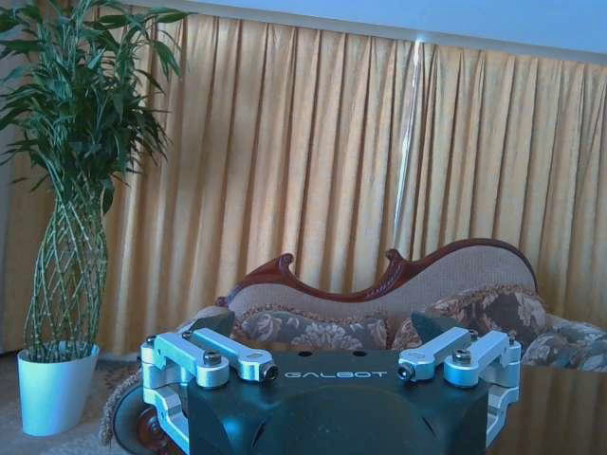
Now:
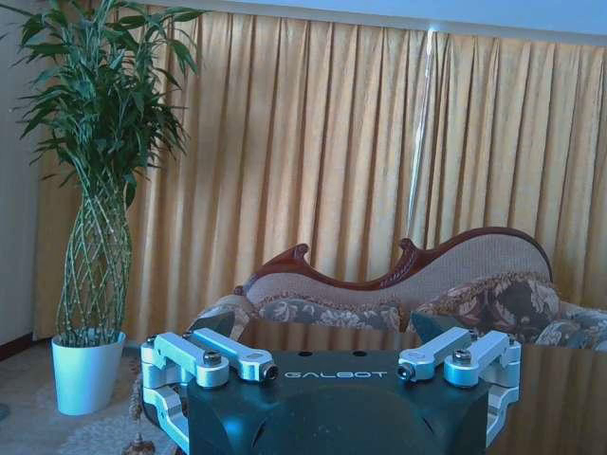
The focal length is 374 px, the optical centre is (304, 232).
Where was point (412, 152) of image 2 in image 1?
[398, 161]
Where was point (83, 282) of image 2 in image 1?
[55, 292]
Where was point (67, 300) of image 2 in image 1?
[36, 311]
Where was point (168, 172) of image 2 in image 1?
[148, 178]
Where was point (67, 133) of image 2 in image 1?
[41, 134]
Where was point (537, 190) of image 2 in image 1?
[521, 201]
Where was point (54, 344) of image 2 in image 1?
[20, 359]
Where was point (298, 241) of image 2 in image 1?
[282, 250]
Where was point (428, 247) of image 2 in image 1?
[414, 258]
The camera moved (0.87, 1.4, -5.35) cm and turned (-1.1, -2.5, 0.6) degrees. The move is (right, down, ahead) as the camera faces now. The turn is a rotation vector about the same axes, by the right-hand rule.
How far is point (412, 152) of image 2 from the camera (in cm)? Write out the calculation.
Match in image 1: (398, 161)
Lens distortion: small
Corrected for the turn = (398, 161) rotated by (1.1, 2.5, -0.6) degrees = (415, 152)
Shift in x = 415 - 412 = 3 px, too small to triangulate
Depth ≈ 249.3 cm
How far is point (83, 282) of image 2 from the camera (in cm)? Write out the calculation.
Match in image 1: (55, 292)
Lens distortion: small
Corrected for the turn = (55, 292) rotated by (1.1, 2.5, -0.6) degrees = (79, 286)
Shift in x = 79 - 83 = -4 px, too small to triangulate
Depth ≈ 182.7 cm
